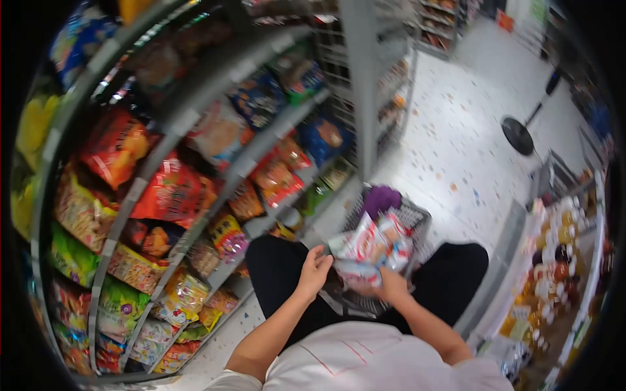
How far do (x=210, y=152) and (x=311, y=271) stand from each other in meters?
0.38

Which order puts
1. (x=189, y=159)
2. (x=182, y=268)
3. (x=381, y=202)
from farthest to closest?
(x=381, y=202) > (x=182, y=268) > (x=189, y=159)

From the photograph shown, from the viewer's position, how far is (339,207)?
3.400 ft

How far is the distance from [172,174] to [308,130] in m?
0.45

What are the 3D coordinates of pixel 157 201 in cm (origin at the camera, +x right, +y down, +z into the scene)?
(-31.9, 1.2, 30.8)

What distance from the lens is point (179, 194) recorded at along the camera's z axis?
33.3 cm

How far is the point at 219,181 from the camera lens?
0.50 m

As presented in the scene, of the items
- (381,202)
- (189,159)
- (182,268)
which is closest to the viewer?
(189,159)

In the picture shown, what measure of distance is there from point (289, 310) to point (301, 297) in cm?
4.0

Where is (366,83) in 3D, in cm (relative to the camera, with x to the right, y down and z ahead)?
(13.0, -29.5, 46.0)

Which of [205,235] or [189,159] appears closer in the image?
[189,159]

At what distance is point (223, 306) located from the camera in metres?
0.73

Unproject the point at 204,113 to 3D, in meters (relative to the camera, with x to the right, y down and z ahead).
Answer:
(-0.263, -0.191, 0.388)

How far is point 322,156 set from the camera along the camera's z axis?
688 millimetres

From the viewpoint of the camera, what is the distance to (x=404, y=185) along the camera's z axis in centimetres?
98.2

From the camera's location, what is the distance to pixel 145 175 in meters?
0.28

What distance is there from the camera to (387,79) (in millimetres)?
527

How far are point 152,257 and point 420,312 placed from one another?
0.68 meters

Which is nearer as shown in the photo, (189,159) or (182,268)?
(189,159)

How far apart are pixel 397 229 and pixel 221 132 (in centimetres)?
66.2

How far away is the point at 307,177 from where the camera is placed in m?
0.71

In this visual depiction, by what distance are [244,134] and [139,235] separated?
373mm
